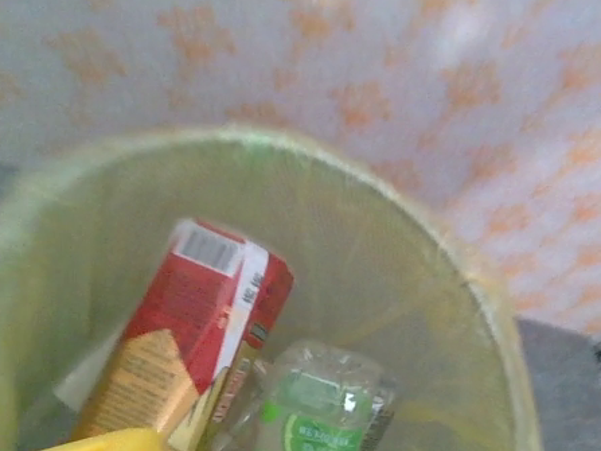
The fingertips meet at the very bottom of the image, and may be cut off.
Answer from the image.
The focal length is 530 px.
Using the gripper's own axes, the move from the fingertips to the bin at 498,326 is 6.7 cm right, 10.6 cm down and 19.0 cm forward.
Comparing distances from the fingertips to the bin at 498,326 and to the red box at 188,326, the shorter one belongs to the red box.
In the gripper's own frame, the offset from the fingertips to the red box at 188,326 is 9.6 cm left, 7.7 cm down and 14.6 cm forward.
